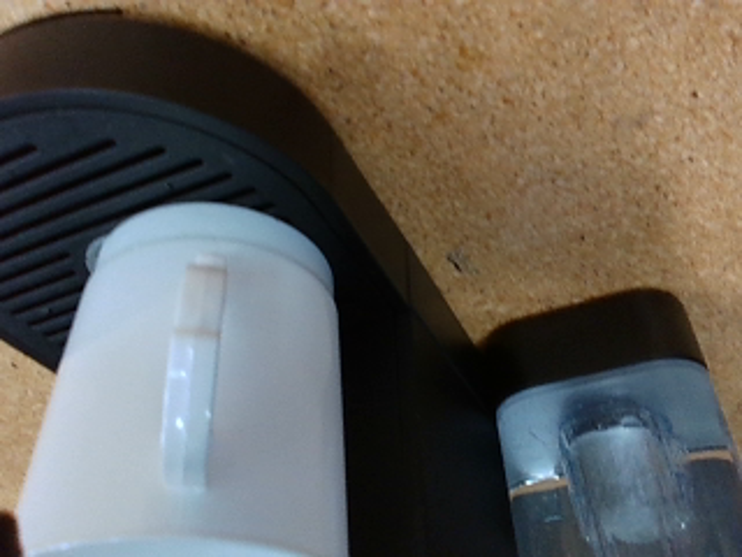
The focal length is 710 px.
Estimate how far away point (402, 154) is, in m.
0.206
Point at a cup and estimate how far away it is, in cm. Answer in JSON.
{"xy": [191, 435], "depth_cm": 11.7}
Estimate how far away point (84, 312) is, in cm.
16.5
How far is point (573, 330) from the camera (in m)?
0.262
